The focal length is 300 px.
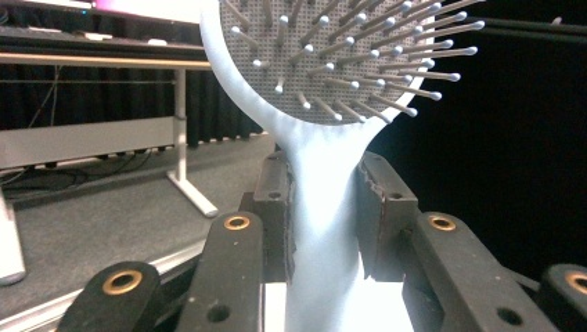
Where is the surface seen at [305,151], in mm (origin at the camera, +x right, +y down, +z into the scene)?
(3, -4, 86)

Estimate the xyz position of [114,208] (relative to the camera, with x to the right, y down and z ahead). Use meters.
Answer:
(-0.867, 0.202, 1.443)

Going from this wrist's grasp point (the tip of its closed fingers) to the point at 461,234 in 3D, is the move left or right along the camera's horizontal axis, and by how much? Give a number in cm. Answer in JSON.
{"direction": "right", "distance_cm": 2.7}

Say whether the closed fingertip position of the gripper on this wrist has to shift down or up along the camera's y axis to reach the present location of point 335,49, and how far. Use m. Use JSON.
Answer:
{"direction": "up", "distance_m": 0.037}

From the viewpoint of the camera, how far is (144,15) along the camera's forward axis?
1.255 m

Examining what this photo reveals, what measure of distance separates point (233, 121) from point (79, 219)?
126.0 centimetres

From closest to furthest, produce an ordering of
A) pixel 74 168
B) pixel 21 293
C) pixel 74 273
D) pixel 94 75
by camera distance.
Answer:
pixel 21 293
pixel 74 273
pixel 94 75
pixel 74 168

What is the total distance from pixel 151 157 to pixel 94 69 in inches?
27.82

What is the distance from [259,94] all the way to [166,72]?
170.6 centimetres

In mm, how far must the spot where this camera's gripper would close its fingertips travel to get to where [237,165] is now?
1987

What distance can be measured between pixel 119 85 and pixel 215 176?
71.3cm

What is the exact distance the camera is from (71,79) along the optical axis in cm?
132.0

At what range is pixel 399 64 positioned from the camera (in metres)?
0.081

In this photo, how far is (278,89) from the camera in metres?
0.081

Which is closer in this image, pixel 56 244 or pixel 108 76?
pixel 56 244

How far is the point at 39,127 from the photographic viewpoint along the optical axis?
1.203 m

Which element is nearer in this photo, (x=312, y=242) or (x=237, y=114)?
(x=312, y=242)

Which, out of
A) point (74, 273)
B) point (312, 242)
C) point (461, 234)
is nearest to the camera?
point (461, 234)

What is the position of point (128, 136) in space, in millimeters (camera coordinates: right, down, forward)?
(-807, -147, 1457)

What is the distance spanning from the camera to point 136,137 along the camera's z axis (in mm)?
1489

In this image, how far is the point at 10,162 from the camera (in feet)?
3.840

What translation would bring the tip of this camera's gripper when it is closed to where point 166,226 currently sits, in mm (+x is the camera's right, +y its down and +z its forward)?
(-593, 268, 1264)

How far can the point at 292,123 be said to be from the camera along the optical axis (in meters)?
0.085

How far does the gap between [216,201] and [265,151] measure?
32.59 inches

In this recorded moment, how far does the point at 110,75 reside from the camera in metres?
1.417

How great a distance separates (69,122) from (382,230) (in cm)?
169.7
